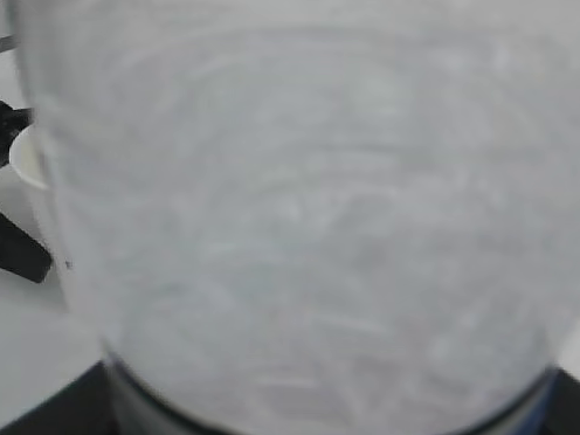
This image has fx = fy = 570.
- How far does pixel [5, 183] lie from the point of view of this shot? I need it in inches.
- Roughly 19.6 inches.
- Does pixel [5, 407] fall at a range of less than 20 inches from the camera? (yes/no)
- Yes.
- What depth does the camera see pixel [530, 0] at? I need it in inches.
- Roughly 14.3 inches.
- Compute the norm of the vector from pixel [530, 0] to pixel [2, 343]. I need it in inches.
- Roughly 15.6 inches.
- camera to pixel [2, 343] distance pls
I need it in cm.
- Roughly 36.7 centimeters.
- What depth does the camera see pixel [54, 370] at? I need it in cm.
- Roughly 35.3 centimeters.
